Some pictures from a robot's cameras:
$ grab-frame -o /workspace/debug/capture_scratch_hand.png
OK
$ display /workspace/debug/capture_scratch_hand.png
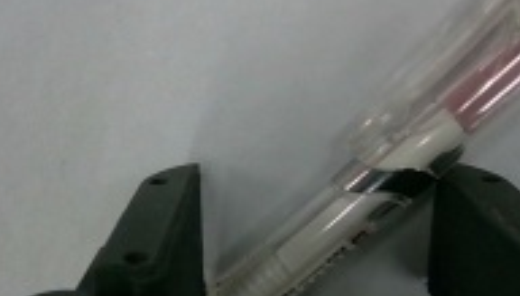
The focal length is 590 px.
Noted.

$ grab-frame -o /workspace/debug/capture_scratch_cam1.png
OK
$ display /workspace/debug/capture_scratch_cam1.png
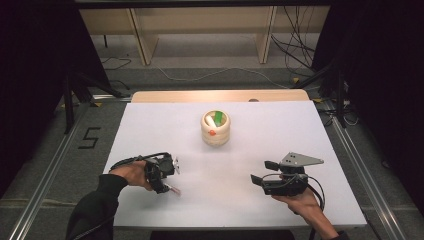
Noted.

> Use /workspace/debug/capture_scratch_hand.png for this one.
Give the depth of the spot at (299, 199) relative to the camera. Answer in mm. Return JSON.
{"value_mm": 105}
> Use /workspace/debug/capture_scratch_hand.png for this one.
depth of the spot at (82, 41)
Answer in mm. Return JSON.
{"value_mm": 104}
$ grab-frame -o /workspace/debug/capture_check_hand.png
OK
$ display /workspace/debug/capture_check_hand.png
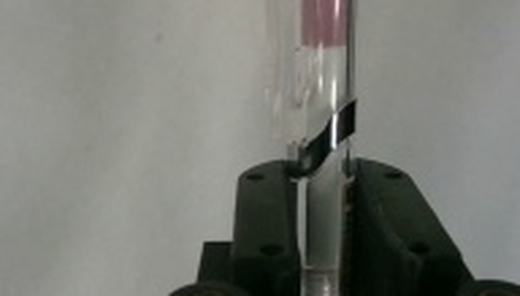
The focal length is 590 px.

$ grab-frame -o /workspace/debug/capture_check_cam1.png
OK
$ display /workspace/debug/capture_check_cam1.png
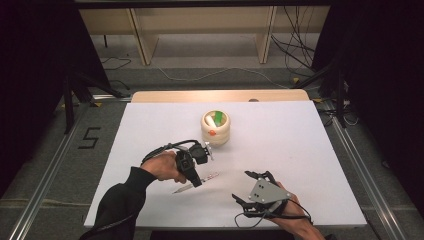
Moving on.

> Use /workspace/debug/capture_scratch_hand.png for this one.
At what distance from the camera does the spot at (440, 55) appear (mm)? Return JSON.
{"value_mm": 99}
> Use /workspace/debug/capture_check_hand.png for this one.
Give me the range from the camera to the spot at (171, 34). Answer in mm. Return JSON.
{"value_mm": 152}
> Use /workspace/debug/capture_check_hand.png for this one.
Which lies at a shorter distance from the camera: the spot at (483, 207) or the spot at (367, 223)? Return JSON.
{"value": "spot at (367, 223)"}
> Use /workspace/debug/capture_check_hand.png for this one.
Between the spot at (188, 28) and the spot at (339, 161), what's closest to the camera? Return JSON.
{"value": "spot at (339, 161)"}
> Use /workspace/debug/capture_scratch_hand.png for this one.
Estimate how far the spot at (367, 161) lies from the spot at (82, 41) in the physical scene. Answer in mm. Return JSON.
{"value_mm": 54}
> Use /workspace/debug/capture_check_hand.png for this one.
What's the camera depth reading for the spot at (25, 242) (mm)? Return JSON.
{"value_mm": 151}
